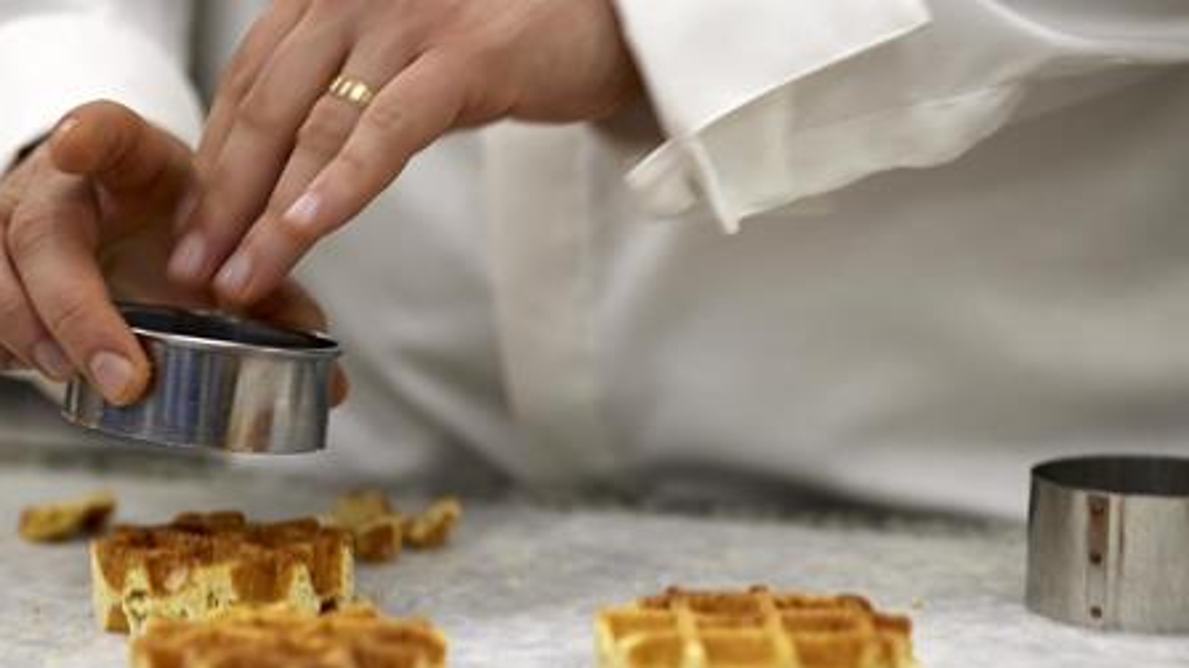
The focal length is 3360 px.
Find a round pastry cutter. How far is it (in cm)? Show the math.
Location: (219, 384)
Endpoints: (70, 384), (328, 384)
Apparent span = 328 − 70 = 258 px
Actual span ≈ 6.8 cm
Distance from the camera = focal length × actual span / apparent span = 3360 × 6.8 / 258 = 88.6 cm
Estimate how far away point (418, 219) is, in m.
1.11
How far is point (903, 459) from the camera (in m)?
1.07
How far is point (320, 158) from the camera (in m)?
0.90
